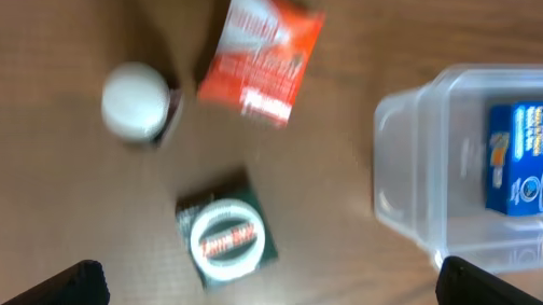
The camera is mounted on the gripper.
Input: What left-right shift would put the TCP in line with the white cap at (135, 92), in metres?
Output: 0.059 metres left, approximately.
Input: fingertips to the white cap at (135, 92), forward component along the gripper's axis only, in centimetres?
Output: The white cap at (135, 92) is 8.9 centimetres ahead.
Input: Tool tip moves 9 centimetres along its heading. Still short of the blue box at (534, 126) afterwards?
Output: yes
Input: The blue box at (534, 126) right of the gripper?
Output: yes
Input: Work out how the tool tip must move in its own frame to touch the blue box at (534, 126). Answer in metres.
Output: Shift 0.238 metres right, 0.040 metres down and 0.212 metres forward.
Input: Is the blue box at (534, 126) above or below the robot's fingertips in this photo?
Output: The blue box at (534, 126) appears above the robot's fingertips in the photo.
